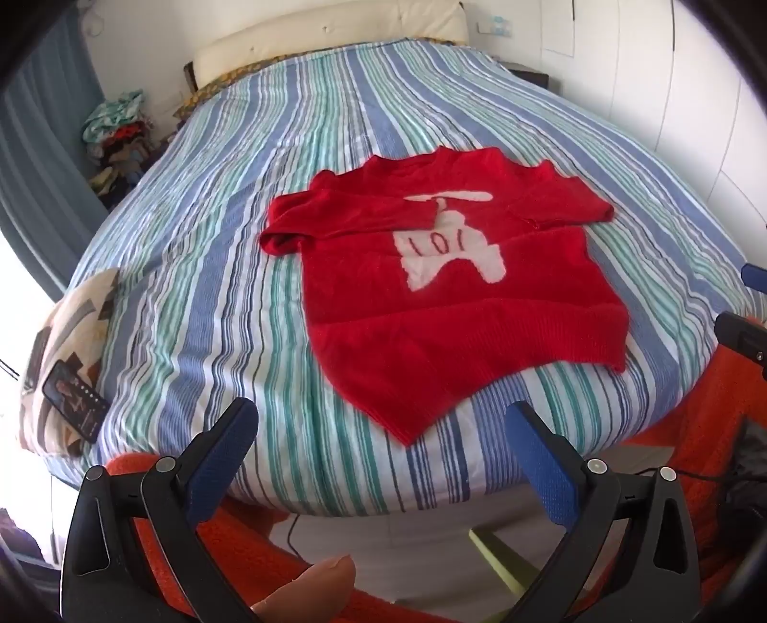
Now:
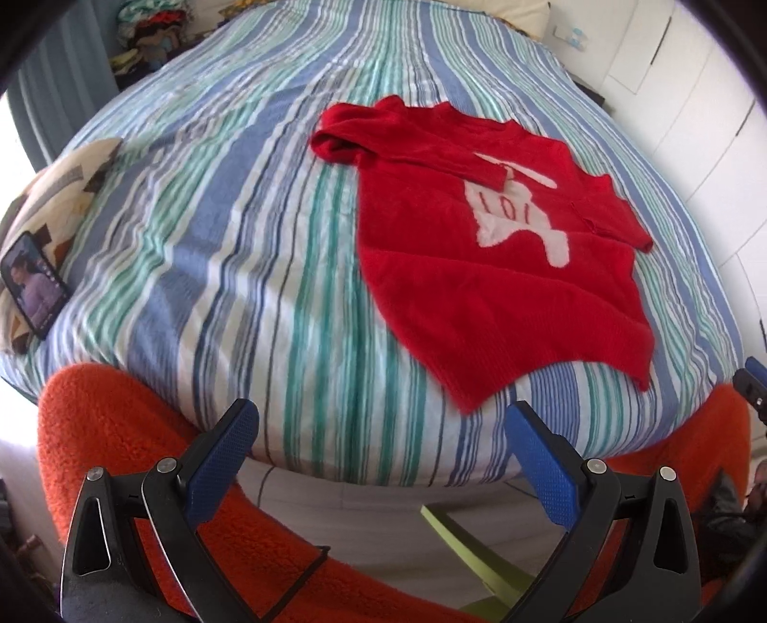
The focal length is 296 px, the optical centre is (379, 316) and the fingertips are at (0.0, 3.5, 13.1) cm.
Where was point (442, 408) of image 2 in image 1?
[387, 446]
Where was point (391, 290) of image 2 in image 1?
[333, 358]
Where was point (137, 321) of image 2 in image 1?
[160, 418]
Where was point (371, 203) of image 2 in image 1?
[312, 285]
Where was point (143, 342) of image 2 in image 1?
[167, 433]
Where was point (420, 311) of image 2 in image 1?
[357, 370]
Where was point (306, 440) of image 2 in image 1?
[290, 486]
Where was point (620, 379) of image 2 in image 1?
[585, 370]
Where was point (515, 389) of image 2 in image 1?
[455, 415]
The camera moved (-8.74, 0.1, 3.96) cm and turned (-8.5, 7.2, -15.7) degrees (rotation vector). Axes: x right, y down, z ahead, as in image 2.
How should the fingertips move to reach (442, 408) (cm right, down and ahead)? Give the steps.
Same point in image 1: (387, 446)
Lens distortion: small
Without the rotation = (387, 446) rotated by (8.5, -7.2, 15.7) degrees = (322, 391)
Parallax in x = 322 - 442 = -120 px
Pixels from centre = 322 - 379 = -57 px
Depth = (focal length × move right - pixels from centre × move ahead) / parallax = (296 × (-8.74) - (-57) × 3.96) / (-120) = (-2587.04 - (-225.72)) / (-120) = -2361.32 / (-120) = 19.7 cm
Right of the camera ≈ 4.4 cm
Down from the camera ≈ 6.5 cm
Offset = (right, down, depth) - fingertips = (4.4, 6.5, 19.7) - (0.0, 3.5, 13.1) = (4.4, 3.0, 6.6) cm
Between the fingers? no
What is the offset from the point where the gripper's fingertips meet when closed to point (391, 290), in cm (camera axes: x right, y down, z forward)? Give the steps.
Same point in image 1: (333, 358)
Lens distortion: small
Without the rotation = (333, 358) rotated by (8.5, -7.2, 15.7) degrees = (291, 295)
Parallax in x = 291 - 391 = -100 px
Pixels from centre = 291 - 379 = -88 px
Depth = (focal length × move right - pixels from centre × move ahead) / parallax = (296 × (-8.74) - (-88) × 3.96) / (-100) = (-2587.04 - (-348.48)) / (-100) = -2238.56 / (-100) = 22.4 cm
Right of the camera = (x - centre x) × depth / focal length = (391 - 379) × 22.4 / 296 = 0.9 cm
Down from the camera = (y - centre y) × depth / focal length = (290 - 316) × 22.4 / 296 = -2.0 cm
Offset = (right, down, depth) - fingertips = (0.9, -2.0, 22.4) - (0.0, 3.5, 13.1) = (0.9, -5.5, 9.3) cm
Between the fingers? no
